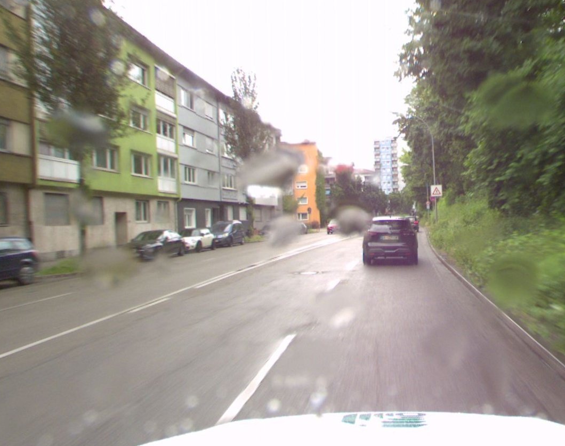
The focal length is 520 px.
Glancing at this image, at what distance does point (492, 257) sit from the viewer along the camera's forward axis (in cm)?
982

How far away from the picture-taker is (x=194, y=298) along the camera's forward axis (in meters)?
10.6

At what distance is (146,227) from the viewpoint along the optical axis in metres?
35.2

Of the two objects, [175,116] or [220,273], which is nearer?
[220,273]

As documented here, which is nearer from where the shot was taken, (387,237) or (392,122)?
(387,237)

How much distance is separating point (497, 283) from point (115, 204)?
85.7 ft

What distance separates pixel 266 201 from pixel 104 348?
55.5m

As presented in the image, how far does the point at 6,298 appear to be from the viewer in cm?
1316

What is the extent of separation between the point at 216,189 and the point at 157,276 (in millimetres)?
31852

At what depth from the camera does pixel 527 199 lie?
15467 millimetres

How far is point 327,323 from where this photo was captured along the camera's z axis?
24.6 feet

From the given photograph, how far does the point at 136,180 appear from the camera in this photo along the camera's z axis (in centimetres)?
3334

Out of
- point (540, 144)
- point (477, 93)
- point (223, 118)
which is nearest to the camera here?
point (540, 144)

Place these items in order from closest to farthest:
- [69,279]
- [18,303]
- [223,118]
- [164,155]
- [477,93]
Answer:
[477,93]
[18,303]
[69,279]
[164,155]
[223,118]

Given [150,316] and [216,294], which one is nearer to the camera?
[150,316]

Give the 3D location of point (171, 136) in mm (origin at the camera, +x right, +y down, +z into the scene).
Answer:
(-7568, -6240, 39664)

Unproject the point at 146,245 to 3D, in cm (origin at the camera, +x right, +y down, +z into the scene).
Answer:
(-587, 102, 2528)

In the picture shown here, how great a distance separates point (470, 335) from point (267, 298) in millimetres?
4814

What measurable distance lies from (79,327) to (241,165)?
37.2 m

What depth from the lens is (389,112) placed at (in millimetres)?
37402

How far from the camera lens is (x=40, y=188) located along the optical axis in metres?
25.6

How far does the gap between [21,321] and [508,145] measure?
9.46 m

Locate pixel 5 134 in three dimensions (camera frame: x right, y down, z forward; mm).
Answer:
(-10970, -3599, 23643)
